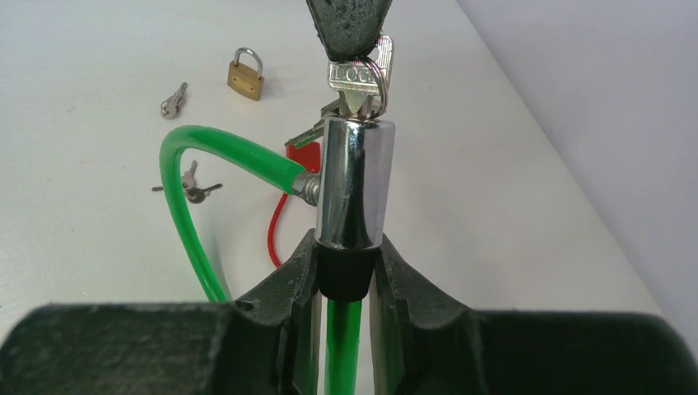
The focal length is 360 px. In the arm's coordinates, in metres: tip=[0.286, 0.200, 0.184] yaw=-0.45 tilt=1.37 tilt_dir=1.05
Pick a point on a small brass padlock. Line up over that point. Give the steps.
Small brass padlock: pixel (245, 80)
Spot straight below the gripper: (348, 237)
Gap right in the picture ≈ -0.058 m
Gap up in the picture ≈ 0.222 m
Picture right, in the arm's axes = (cos(yaw), sin(yaw)) = (cos(-0.45), sin(-0.45)) = (0.900, -0.435)
Picture up, in the arm's axes = (-sin(yaw), cos(yaw)) = (0.435, 0.900)
Move = gap right * picture right + gap up * picture up = -0.058 * (0.900, -0.435) + 0.222 * (0.435, 0.900) = (0.044, 0.225) m
Target = tip + move = (0.286, 0.200) + (0.044, 0.225) = (0.330, 0.425) m
Distance to move = sqrt(0.044^2 + 0.225^2) = 0.229 m
Already lined up (within 0.02 m)? 0.229 >= 0.02, so no
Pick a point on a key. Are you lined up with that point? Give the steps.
Key: pixel (170, 109)
Spot straight below the gripper: (348, 237)
Gap right in the picture ≈ -0.122 m
Gap up in the picture ≈ 0.179 m
Picture right, in the arm's axes = (cos(yaw), sin(yaw)) = (cos(-0.45), sin(-0.45)) = (0.900, -0.435)
Picture up, in the arm's axes = (-sin(yaw), cos(yaw)) = (0.435, 0.900)
Move = gap right * picture right + gap up * picture up = -0.122 * (0.900, -0.435) + 0.179 * (0.435, 0.900) = (-0.032, 0.214) m
Target = tip + move = (0.286, 0.200) + (-0.032, 0.214) = (0.254, 0.414) m
Distance to move = sqrt((-0.032)^2 + 0.214^2) = 0.216 m
Lined up (within 0.02 m)? 0.216 >= 0.02, so no
